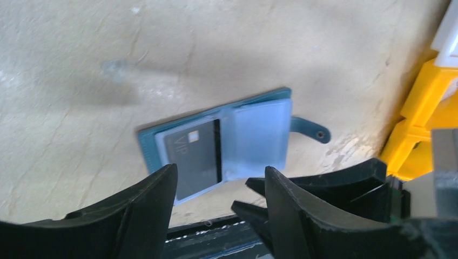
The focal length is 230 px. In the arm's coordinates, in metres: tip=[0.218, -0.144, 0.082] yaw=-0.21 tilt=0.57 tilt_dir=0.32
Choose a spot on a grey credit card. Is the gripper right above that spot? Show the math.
Grey credit card: pixel (193, 144)
Spot straight below the gripper: (182, 120)
Offset right in the image ≈ 0.005 m
Offset up in the image ≈ -0.024 m
Image right, in the arm's axes = (cos(yaw), sin(yaw)) = (cos(-0.21), sin(-0.21)) = (0.978, -0.208)
Image up, in the arm's axes = (-sin(yaw), cos(yaw)) = (0.208, 0.978)
Move = offset right · image right + offset up · image up = 0.005 · (0.978, -0.208) + (-0.024) · (0.208, 0.978) = (0.000, -0.025) m
Target = tip + move = (0.218, -0.144) + (0.000, -0.025) = (0.218, -0.169) m
Length of the move = √(0.000² + (-0.025)²) = 0.025 m
Lined up (within 0.02 m)? 0.025 ≥ 0.02, so no
